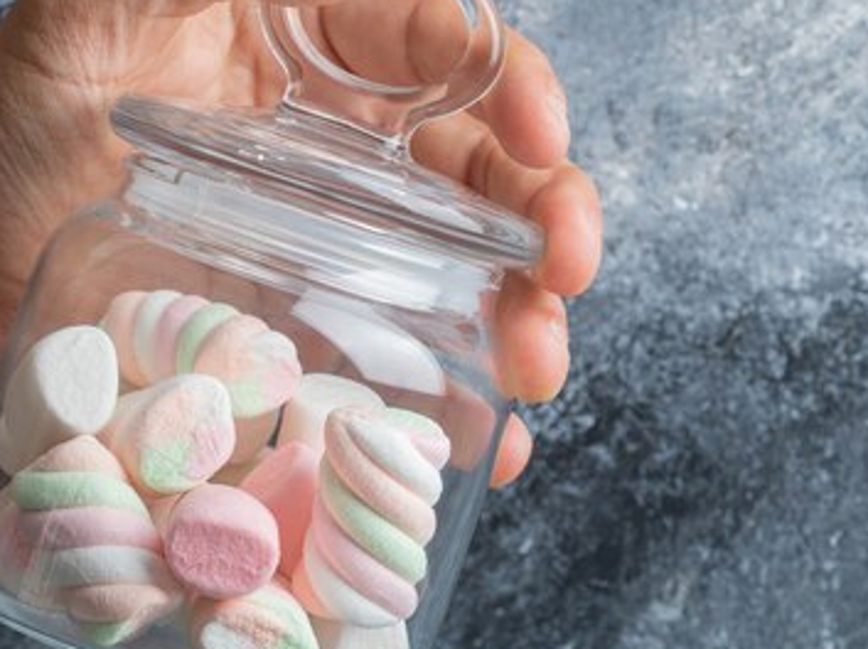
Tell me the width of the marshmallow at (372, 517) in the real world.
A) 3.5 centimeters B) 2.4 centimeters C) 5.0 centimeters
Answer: B
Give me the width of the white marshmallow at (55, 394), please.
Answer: 2.1 centimeters
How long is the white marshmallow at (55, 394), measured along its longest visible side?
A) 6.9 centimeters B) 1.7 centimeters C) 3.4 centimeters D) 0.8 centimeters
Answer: C
